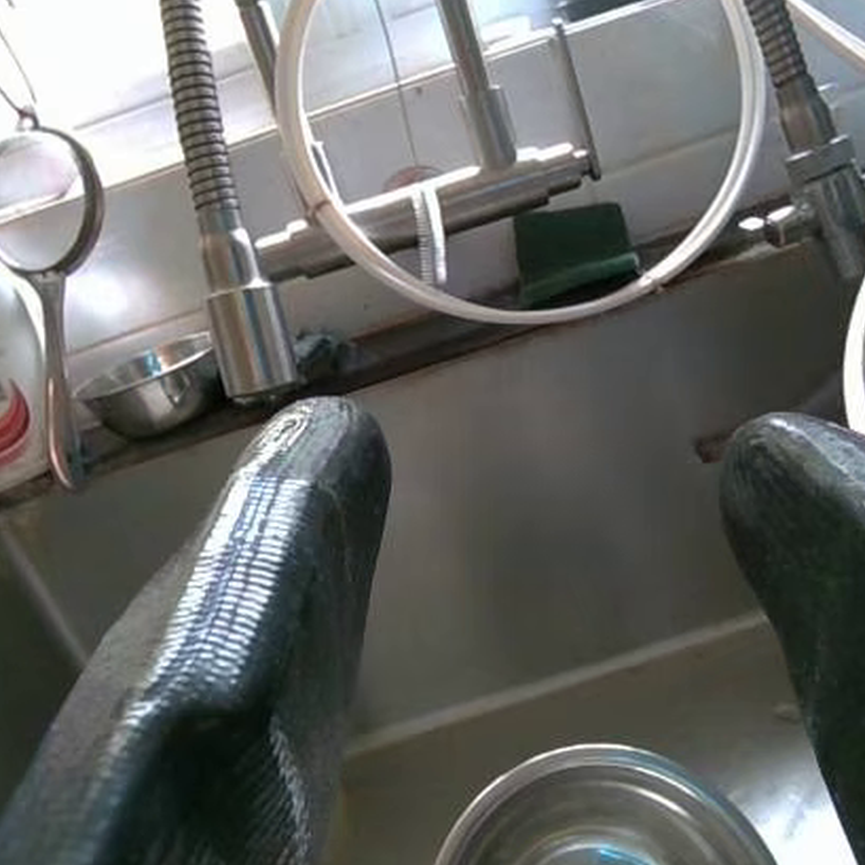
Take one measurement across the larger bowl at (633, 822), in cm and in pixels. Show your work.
Actual span ≈ 12.5 cm
Endpoints: (455, 822), (751, 822)
Apparent span = 751 - 455 = 296 px
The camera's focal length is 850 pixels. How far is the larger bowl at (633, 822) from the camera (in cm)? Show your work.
Distance = focal length · actual span / apparent span = 850 · 12.5 / 296 = 35.9 cm
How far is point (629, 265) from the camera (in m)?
0.434
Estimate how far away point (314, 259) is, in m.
0.437
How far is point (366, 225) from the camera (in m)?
0.434
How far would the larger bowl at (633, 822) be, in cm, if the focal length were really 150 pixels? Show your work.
Distance = focal length · actual span / apparent span = 150 · 12.5 / 296 = 6.3 cm
